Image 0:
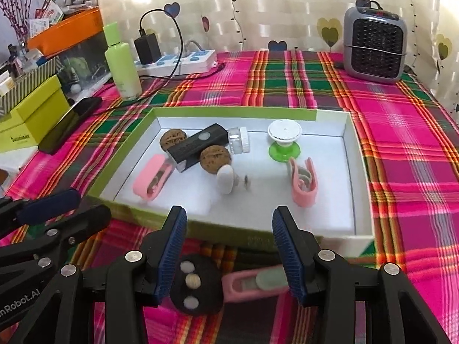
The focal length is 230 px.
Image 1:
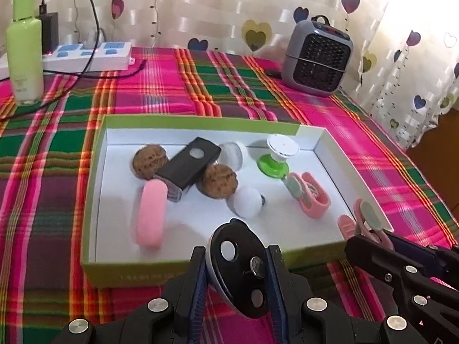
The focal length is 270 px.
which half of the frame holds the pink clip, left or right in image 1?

right

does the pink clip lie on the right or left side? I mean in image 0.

left

